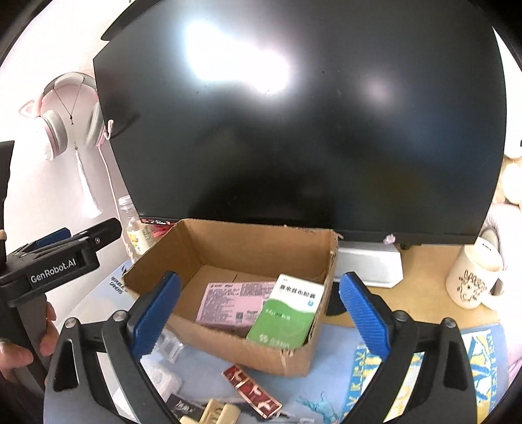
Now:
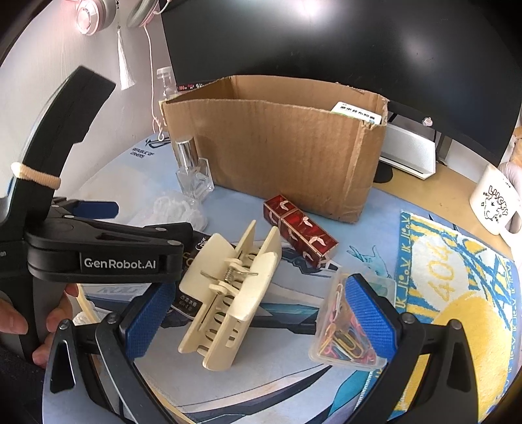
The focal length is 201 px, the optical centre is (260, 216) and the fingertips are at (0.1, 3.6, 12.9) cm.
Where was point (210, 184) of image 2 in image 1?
[180, 343]
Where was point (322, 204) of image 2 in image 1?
[271, 373]
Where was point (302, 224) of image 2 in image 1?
[252, 393]
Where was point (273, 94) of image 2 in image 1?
[226, 240]
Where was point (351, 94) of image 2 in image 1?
[302, 237]
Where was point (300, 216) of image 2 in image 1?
[251, 386]
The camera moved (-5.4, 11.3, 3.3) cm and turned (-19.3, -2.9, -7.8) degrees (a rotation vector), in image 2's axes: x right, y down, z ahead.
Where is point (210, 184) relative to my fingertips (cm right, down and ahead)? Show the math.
In image 1: (180, 343)
Lens distortion: too large to triangulate
Depth: about 22.3 cm
Right of the camera: about -5.7 cm
Down from the camera: about -3.7 cm
From the fingertips = (right, down, depth) - fingertips = (-5.7, -3.7, 22.3) - (0.1, 3.6, 12.9) = (-5.8, -7.3, 9.4) cm
Is that point where the fingertips would close? no
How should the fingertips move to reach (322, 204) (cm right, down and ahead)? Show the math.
In image 1: (271, 373)
Lens distortion: too large to triangulate
Depth: about 17.7 cm
Right of the camera: about 5.7 cm
Down from the camera: about -1.1 cm
From the fingertips = (right, down, depth) - fingertips = (5.7, -1.1, 17.7) - (0.1, 3.6, 12.9) = (5.6, -4.7, 4.8) cm
Is that point where the fingertips would close? no
